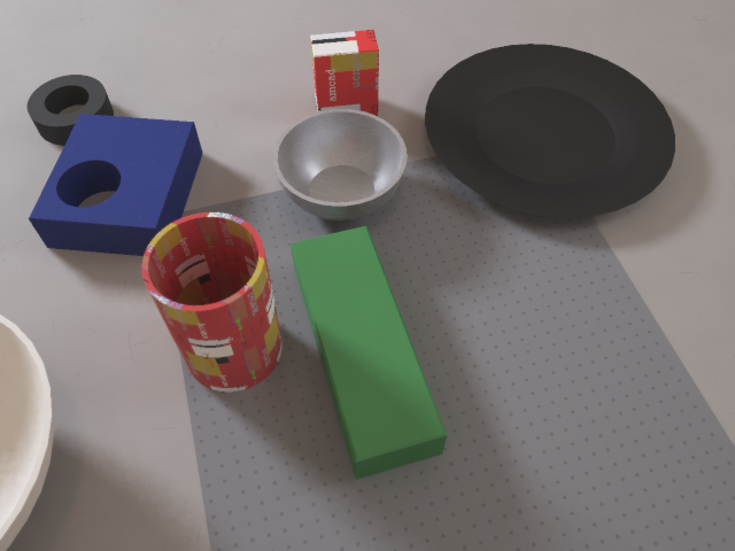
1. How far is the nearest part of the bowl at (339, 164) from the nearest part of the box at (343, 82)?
2.8cm.
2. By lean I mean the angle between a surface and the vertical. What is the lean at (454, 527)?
90°.
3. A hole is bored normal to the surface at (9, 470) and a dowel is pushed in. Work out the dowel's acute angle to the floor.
76°.
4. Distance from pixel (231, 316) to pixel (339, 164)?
19.2cm.
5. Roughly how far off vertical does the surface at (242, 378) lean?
1°.
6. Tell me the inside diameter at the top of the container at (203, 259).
5.3cm.
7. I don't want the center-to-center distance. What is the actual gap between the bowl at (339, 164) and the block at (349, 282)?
1.2cm.
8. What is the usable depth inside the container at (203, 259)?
8.7cm.
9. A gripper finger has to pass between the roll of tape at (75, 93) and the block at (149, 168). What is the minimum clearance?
0.6cm.
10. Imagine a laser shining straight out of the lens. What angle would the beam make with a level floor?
56°.
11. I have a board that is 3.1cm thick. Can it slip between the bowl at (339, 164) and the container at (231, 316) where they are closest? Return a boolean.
True
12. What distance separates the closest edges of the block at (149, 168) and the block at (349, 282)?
8.4cm.
